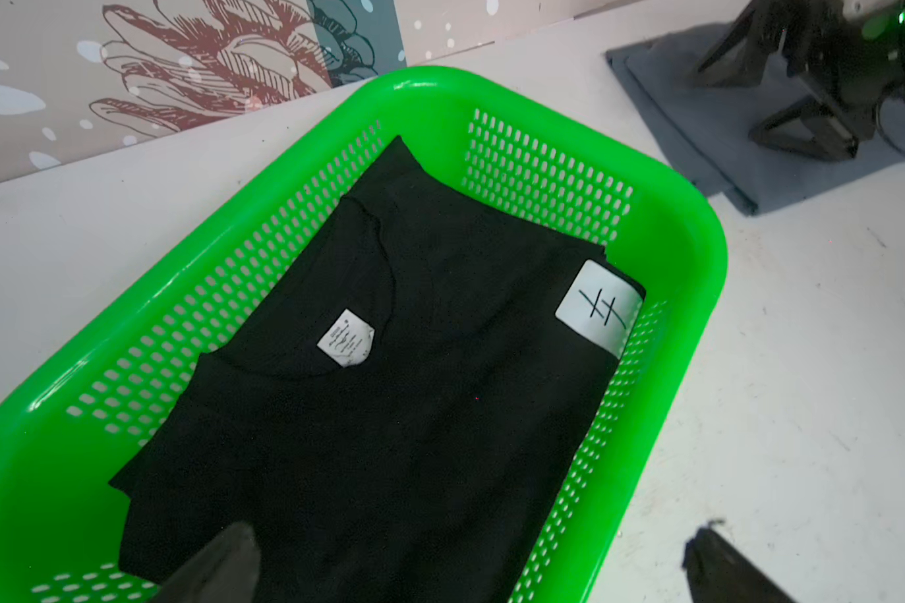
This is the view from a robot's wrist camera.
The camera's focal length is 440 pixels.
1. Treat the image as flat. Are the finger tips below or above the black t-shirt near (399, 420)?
Below.
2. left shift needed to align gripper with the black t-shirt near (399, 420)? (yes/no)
Yes.
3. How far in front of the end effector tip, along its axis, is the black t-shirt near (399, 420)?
Approximately 0.147 metres.
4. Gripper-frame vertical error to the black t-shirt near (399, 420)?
0.098 metres down.
